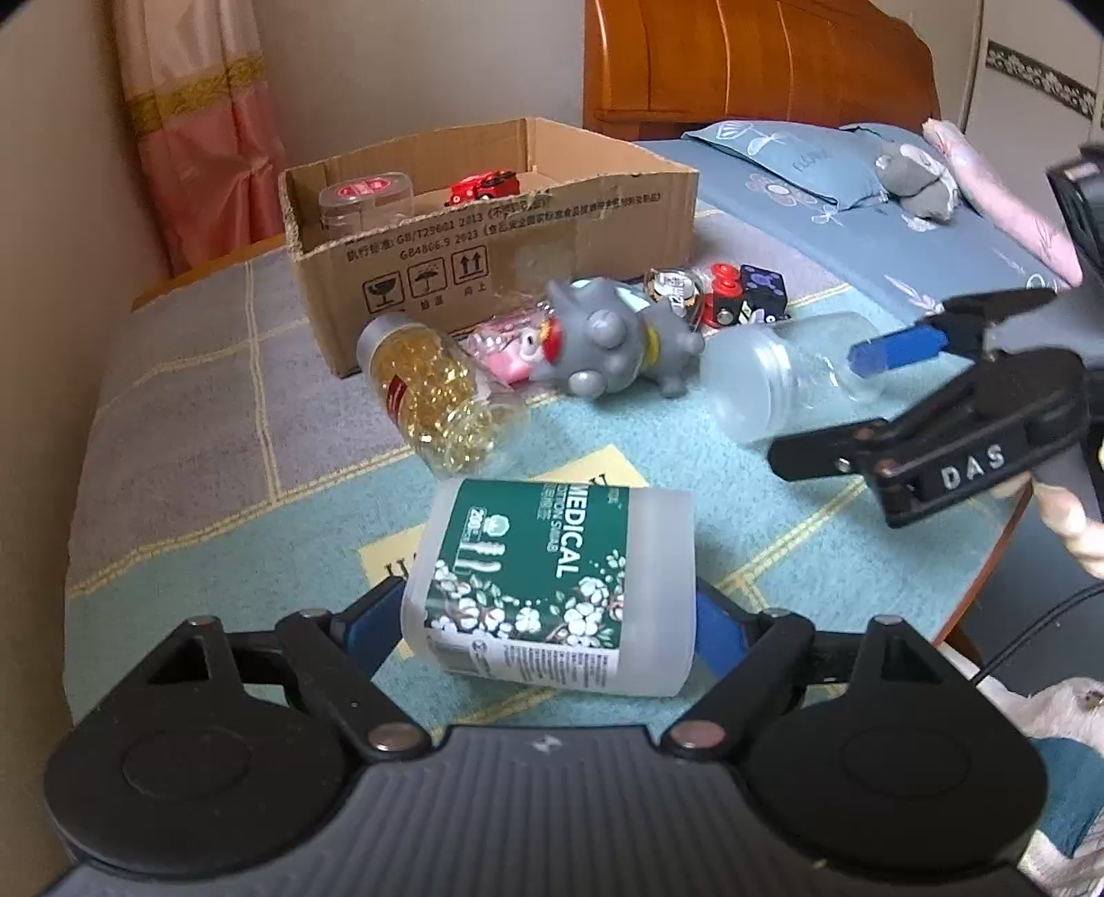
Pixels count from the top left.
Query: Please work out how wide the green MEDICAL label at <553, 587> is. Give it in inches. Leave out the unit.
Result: 3.1
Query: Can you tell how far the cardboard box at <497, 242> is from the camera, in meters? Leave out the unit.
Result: 0.256
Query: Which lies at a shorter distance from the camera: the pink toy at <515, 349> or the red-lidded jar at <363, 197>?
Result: pink toy
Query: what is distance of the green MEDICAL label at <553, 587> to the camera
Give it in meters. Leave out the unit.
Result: 0.133
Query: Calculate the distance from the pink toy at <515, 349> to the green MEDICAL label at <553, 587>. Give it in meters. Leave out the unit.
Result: 0.143
